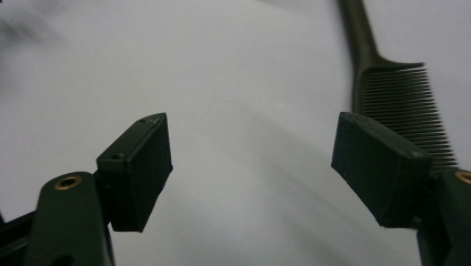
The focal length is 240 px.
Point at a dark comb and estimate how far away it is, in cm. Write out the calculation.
Pixel: (393, 96)
Opposite edges: (354, 99), (427, 75)
Span in the image = sqrt((427 - 354)^2 + (99 - 75)^2) = 77 px
Real span: about 5.3 cm
Distance = focal length * real span / span in the image = 240 * 5.3 / 77 = 16.5 cm
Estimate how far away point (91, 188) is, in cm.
6.5
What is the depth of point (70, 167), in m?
0.205
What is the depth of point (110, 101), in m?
0.230
